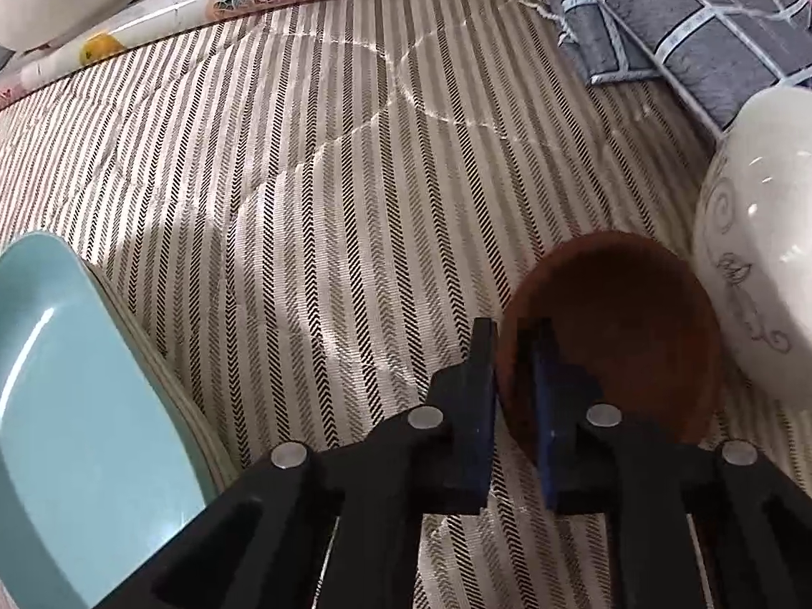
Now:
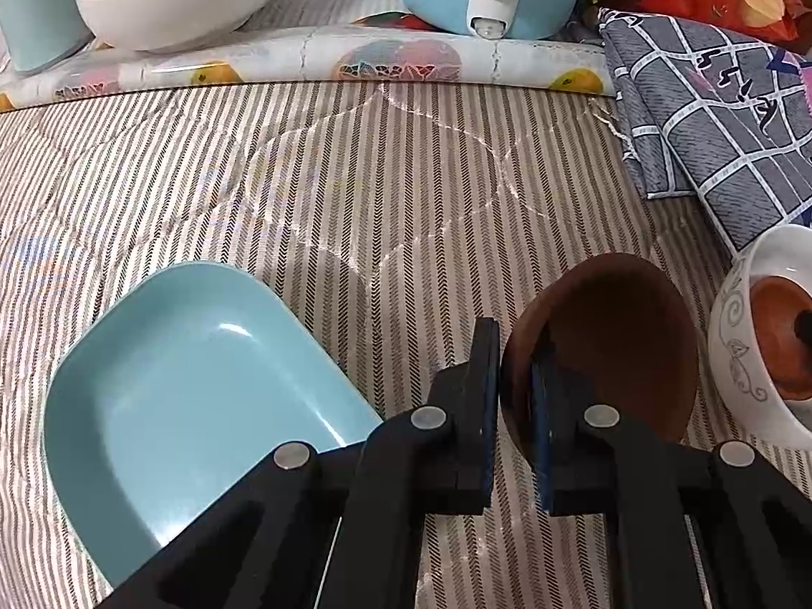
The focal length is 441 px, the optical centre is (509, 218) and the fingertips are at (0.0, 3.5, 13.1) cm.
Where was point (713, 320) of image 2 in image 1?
[697, 232]
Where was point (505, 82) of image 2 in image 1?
out of view
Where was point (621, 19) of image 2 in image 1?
out of view
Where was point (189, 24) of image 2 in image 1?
[72, 5]
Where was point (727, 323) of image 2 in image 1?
[715, 230]
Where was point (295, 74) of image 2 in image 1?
[172, 24]
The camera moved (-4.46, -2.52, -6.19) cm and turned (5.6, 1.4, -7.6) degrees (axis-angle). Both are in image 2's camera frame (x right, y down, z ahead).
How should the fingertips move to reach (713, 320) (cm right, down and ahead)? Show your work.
Same point in image 1: (697, 232)
Lens distortion: too large to triangulate
Depth ~ 20.0 cm
Right of the camera ~ 10.2 cm
Down from the camera ~ 5.1 cm
Offset = (right, down, depth) - fingertips = (10.2, 5.1, 20.0) - (0.0, 3.5, 13.1) = (10.2, 1.6, 6.9) cm
Between the fingers? no
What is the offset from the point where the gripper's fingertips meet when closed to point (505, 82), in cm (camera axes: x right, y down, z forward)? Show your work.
Same point in image 1: out of view, so can't triangulate
Depth ~ 28.3 cm
Right of the camera ~ -0.2 cm
Down from the camera ~ -9.1 cm
Offset = (right, down, depth) - fingertips = (-0.2, -9.1, 28.3) - (0.0, 3.5, 13.1) = (-0.2, -12.6, 15.2) cm
Between the fingers? no
